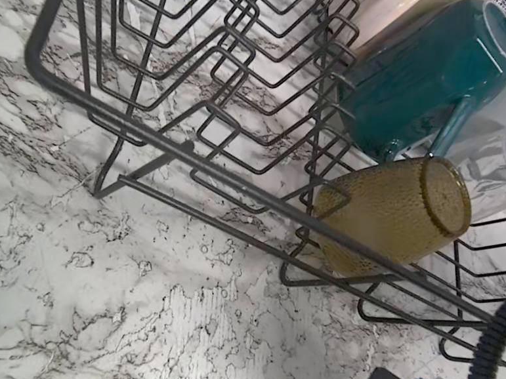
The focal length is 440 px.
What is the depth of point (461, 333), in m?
0.42
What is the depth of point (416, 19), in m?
0.34
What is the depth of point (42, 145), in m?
0.26
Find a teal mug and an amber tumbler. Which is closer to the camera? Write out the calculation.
Teal mug: pixel (429, 77), depth ≈ 31.3 cm
Amber tumbler: pixel (399, 206), depth ≈ 27.0 cm
Depths: 27.0 < 31.3
Closer to the camera: amber tumbler
